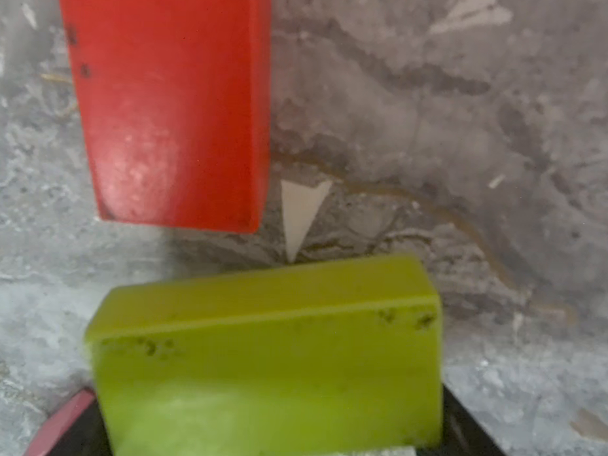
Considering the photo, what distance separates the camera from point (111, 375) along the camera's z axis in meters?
0.077

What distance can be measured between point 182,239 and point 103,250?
0.020 meters

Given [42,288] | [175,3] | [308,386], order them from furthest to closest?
[42,288] > [308,386] > [175,3]

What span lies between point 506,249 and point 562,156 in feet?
0.069

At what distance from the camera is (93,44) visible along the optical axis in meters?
0.060

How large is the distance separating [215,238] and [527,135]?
0.065 meters

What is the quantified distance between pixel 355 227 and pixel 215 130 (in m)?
0.039

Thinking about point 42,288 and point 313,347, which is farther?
point 42,288

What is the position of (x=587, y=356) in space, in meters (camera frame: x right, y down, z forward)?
(0.064, 0.026, 0.109)

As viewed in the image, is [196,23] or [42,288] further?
[42,288]

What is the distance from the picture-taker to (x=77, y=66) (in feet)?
0.205

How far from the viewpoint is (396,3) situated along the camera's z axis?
69mm

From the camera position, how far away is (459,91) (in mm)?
77

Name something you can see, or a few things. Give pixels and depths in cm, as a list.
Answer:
- red rectangular brick [156,0]: 5.7 cm
- lime green rectangular brick [264,360]: 7.6 cm

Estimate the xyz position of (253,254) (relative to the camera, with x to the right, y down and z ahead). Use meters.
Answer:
(-0.012, 0.005, 0.099)

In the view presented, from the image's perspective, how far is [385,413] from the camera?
0.267 feet

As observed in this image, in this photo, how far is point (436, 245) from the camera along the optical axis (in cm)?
9.5

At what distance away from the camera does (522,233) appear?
0.302 ft
